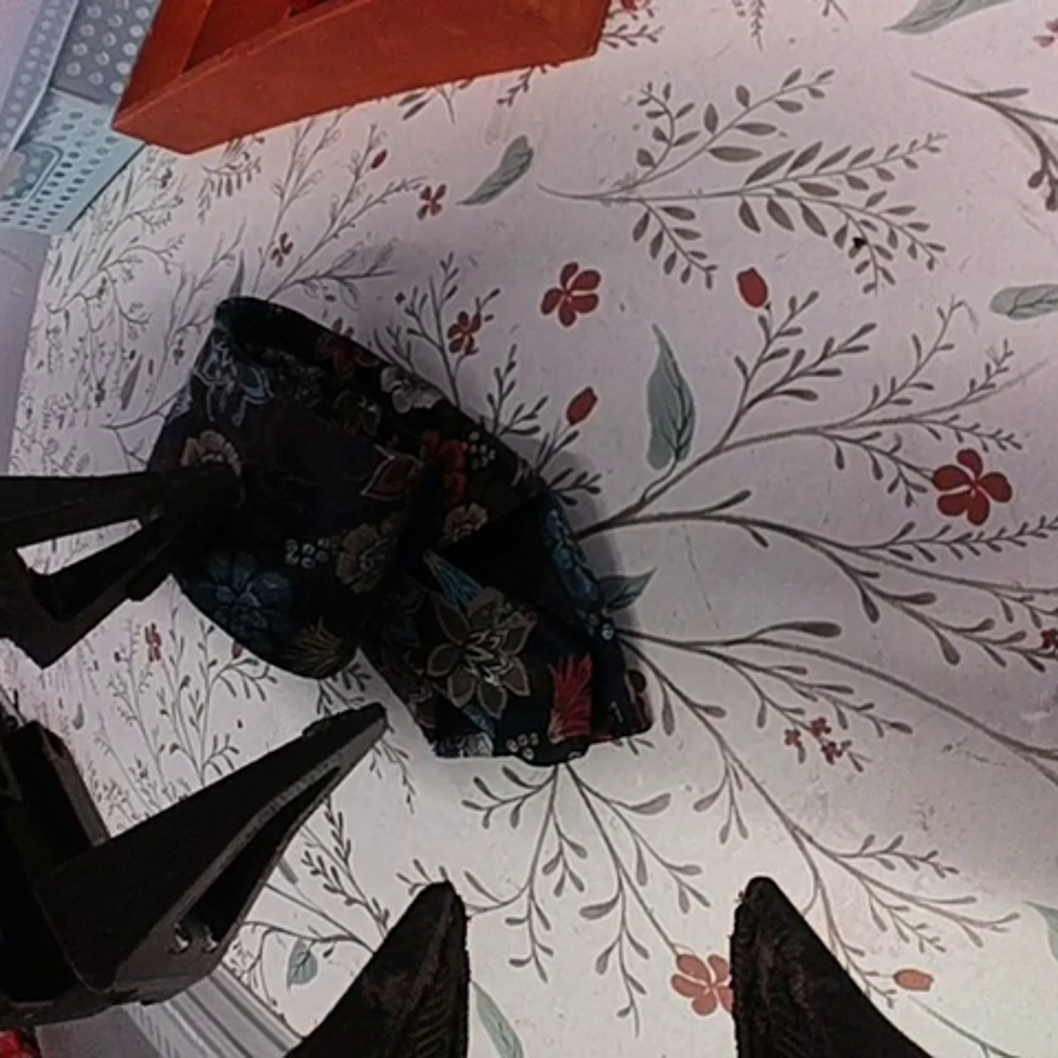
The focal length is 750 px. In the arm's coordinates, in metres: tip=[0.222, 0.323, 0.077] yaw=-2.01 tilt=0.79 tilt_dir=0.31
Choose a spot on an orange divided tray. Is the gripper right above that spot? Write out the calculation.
Orange divided tray: pixel (228, 67)
Going straight down, the gripper lands at: (772, 800)
Gap right in the picture ≈ -0.157 m
Gap up in the picture ≈ 0.231 m
Picture right, in the arm's axes = (cos(yaw), sin(yaw)) = (cos(-2.01), sin(-2.01)) = (-0.425, -0.905)
Picture up, in the arm's axes = (-sin(yaw), cos(yaw)) = (0.905, -0.425)
Move = gap right × picture right + gap up × picture up = -0.157 × (-0.425, -0.905) + 0.231 × (0.905, -0.425) = (0.276, 0.044) m
Goal = tip + move = (0.222, 0.323) + (0.276, 0.044) = (0.498, 0.367) m
Length of the move = √(0.276² + 0.044²) = 0.279 m
Lined up (within 0.02 m)? 0.279 ≥ 0.02, so no
